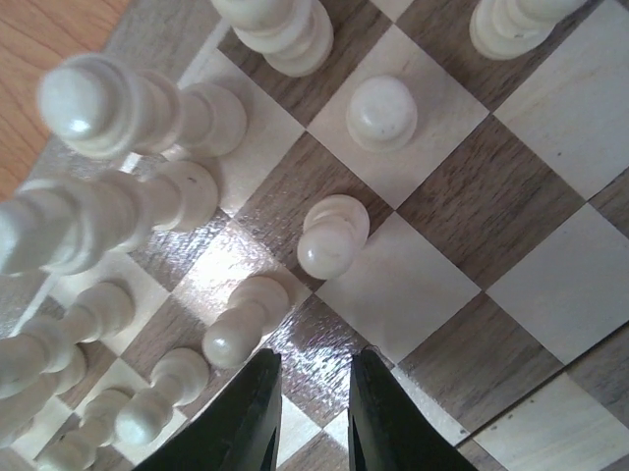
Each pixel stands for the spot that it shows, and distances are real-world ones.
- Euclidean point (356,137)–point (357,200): 1.7 centimetres
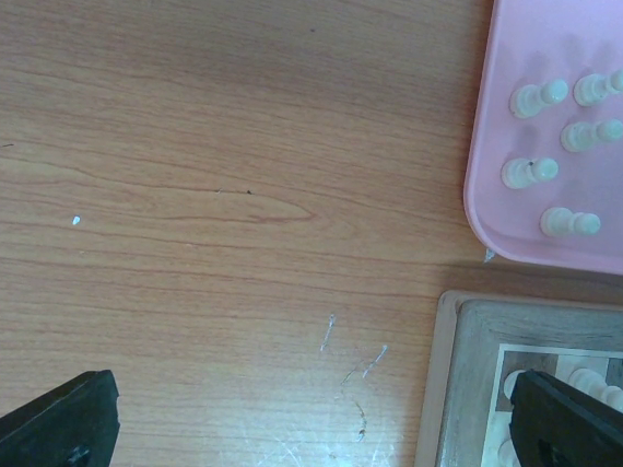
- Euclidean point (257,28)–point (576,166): 18.1 centimetres
